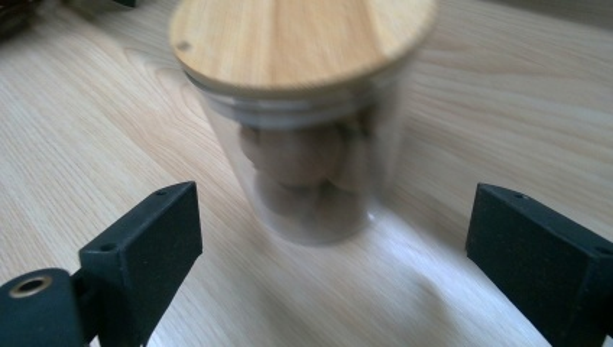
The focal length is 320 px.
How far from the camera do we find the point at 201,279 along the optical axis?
12.7 cm

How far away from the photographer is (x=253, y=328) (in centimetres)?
11.6

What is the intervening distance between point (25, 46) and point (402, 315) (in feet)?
1.039

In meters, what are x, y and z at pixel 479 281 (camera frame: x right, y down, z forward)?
(0.066, 0.041, 0.119)

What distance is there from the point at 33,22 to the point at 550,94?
0.380 meters

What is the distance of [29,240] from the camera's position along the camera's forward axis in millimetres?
144

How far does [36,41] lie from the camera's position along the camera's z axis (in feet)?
0.795

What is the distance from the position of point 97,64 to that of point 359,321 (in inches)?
9.23

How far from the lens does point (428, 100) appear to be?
0.178 meters

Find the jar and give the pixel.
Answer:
[307, 136]

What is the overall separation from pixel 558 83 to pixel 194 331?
0.224 m

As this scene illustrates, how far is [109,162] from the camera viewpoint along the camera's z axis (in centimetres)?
16.6

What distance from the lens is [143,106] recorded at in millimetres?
191

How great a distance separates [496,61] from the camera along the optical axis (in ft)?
0.631

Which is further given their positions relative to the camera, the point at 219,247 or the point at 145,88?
the point at 145,88

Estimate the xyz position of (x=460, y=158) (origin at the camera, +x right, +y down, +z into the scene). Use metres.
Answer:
(0.076, -0.007, 0.154)

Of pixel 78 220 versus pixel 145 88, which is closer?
pixel 78 220
